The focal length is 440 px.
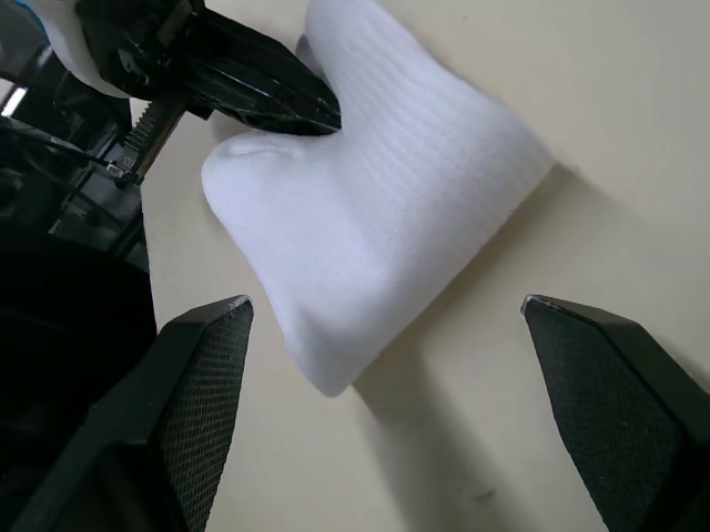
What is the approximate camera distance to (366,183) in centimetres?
12.8

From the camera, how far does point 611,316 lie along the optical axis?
0.080 m

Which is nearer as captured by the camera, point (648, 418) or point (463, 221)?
point (648, 418)

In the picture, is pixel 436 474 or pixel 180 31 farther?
pixel 180 31

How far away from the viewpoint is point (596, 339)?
7.4 cm

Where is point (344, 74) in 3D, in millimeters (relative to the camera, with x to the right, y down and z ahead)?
(-4, -68, 154)

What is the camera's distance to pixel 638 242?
9.9 centimetres

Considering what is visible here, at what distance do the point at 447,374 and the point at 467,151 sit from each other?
0.059 meters

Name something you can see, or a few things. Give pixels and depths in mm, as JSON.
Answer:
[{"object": "white socks", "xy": [367, 211], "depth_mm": 124}]

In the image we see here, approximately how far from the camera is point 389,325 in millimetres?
123

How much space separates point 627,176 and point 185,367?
0.109m

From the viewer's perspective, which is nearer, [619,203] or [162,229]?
[619,203]

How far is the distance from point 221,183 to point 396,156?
0.094 metres

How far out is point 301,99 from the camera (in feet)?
0.521

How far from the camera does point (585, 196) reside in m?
0.108

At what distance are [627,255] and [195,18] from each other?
176 millimetres

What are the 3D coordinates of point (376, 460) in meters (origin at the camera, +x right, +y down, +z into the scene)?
(0.006, 0.057, 0.126)

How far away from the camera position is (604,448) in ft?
0.240
